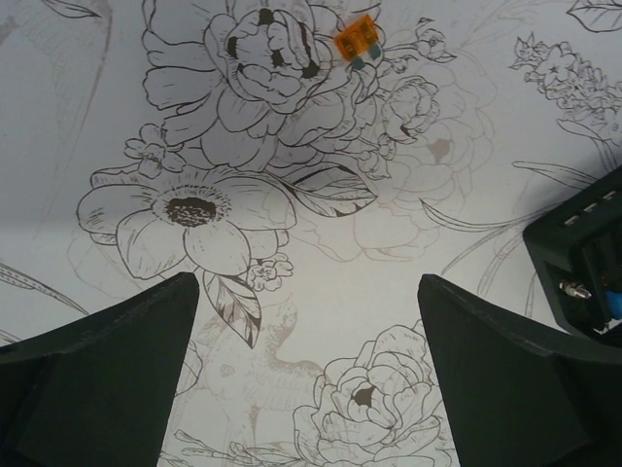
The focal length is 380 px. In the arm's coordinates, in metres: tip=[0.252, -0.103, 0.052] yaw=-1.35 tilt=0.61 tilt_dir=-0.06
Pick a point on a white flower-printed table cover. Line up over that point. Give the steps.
White flower-printed table cover: at (201, 136)
Spot straight below the gripper: (281, 242)
Offset right in the picture: about -0.035 m
Offset up in the picture: about 0.054 m
Picture right, in the arm's axes = (cos(yaw), sin(yaw)) = (cos(-1.35), sin(-1.35)) = (0.219, -0.976)
Picture up, in the arm's axes = (-sin(yaw), cos(yaw)) = (0.976, 0.219)
Move = offset right * picture right + offset up * picture up = -0.035 * (0.219, -0.976) + 0.054 * (0.976, 0.219) = (0.045, 0.046) m
Goal = tip + move = (0.252, -0.103) + (0.045, 0.046) = (0.297, -0.057) m
Length of the move = sqrt(0.045^2 + 0.046^2) = 0.064 m
Lined up already (within 0.02 m)? 0.064 >= 0.02, so no
